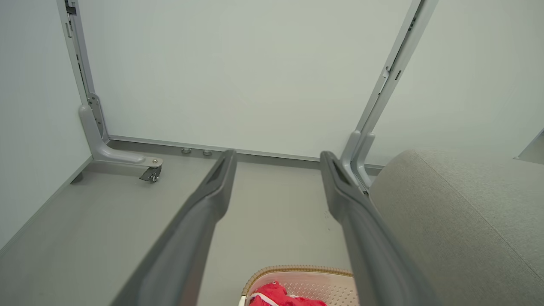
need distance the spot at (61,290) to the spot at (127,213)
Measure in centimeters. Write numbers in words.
Twenty-two centimetres

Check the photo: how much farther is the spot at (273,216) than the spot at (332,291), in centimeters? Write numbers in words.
Twenty-four centimetres

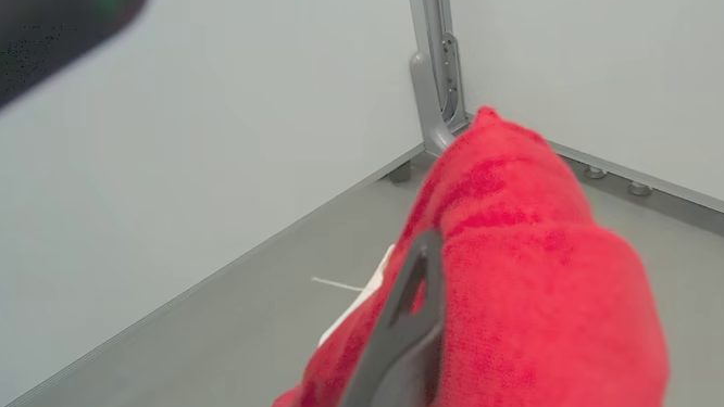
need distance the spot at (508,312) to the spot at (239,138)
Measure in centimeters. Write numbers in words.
Seventy-three centimetres

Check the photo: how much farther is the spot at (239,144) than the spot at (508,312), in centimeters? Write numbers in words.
Seventy centimetres

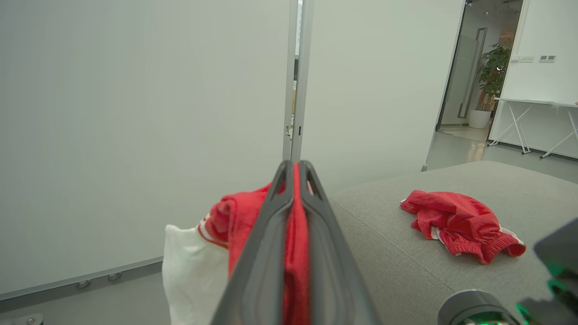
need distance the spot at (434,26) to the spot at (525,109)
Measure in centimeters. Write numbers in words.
Three hundred nine centimetres

